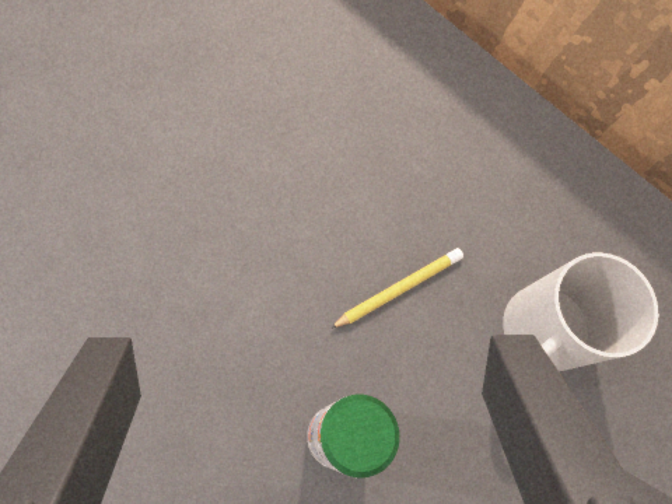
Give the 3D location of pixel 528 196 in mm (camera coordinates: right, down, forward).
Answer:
(193, -55, 613)

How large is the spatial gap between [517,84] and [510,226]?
16.3 cm

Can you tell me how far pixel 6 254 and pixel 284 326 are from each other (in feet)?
0.858

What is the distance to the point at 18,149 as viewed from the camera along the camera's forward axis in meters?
0.566

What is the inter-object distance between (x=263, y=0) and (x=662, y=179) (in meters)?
0.527

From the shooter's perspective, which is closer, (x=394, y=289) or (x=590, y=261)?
(x=590, y=261)

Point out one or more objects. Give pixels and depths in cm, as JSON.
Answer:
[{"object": "pen", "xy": [399, 287], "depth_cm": 55.7}, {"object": "mug", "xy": [590, 310], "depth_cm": 56.4}, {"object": "can", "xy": [354, 436], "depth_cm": 39.4}]

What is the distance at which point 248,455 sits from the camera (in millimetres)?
508

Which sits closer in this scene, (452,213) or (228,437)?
(228,437)

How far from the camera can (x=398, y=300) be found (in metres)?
0.564

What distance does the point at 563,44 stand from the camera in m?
0.717

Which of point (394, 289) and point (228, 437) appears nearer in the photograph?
point (228, 437)

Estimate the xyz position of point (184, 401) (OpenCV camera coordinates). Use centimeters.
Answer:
(-13.1, 12.9, 51.5)

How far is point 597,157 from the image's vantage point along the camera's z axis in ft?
2.085

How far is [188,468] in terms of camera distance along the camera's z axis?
49.9 centimetres

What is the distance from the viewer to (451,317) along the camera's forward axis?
0.565 metres

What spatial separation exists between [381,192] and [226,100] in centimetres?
18.4

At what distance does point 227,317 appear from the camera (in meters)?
0.541
